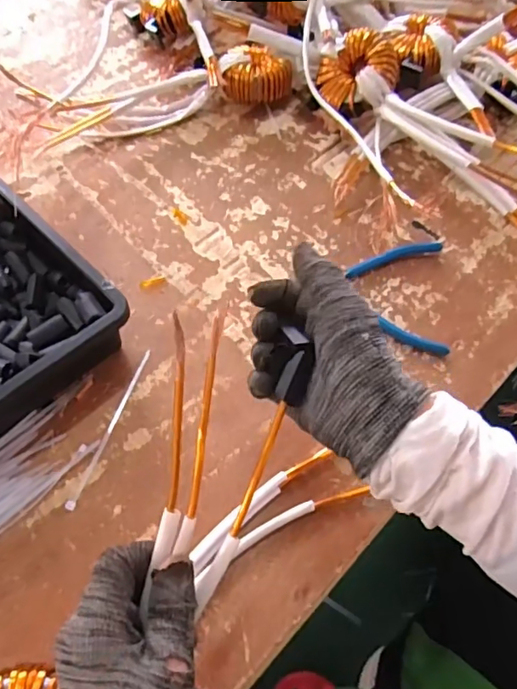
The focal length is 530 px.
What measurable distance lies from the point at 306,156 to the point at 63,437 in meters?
0.41

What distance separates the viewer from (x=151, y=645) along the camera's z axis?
10.73 inches

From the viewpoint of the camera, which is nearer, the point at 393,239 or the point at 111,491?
the point at 111,491

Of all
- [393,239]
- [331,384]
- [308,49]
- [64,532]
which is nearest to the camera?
[331,384]

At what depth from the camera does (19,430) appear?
43.1 centimetres

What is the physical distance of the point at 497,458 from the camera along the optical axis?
268mm

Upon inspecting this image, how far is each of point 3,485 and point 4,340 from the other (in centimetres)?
11.8

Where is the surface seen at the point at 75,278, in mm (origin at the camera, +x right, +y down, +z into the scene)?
(-158, -57, 456)

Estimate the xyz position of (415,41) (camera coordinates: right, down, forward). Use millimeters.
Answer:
(186, -359, 626)

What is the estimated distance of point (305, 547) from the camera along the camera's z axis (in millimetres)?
392

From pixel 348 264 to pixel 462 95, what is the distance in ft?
0.86

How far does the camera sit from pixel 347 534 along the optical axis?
0.40 m

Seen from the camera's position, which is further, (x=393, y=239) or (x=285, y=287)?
(x=393, y=239)

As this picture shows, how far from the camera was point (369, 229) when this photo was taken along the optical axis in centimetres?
55.4

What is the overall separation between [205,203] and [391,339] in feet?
0.81

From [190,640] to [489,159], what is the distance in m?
0.59

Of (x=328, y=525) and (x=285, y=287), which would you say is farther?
(x=328, y=525)

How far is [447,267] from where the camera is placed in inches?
20.98

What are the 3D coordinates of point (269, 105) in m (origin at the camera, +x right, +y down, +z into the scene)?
(0.014, -0.293, 0.648)

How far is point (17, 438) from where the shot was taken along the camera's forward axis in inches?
16.83

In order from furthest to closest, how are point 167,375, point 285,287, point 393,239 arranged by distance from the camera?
point 393,239, point 167,375, point 285,287

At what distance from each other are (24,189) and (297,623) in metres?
0.50

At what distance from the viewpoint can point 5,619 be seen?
36.6 cm
